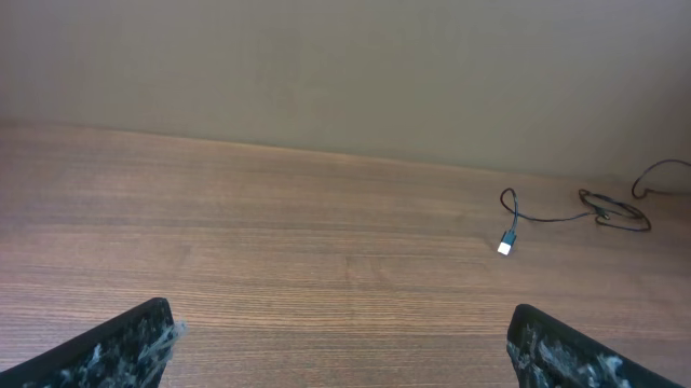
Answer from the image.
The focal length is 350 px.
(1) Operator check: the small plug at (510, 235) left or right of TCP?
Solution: right
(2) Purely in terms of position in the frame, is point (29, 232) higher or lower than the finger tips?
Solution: higher
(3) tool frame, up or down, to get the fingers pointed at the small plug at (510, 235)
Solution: down
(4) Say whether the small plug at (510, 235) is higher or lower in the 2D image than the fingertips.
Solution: higher
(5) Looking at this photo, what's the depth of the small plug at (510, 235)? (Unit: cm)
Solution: 45.2 cm
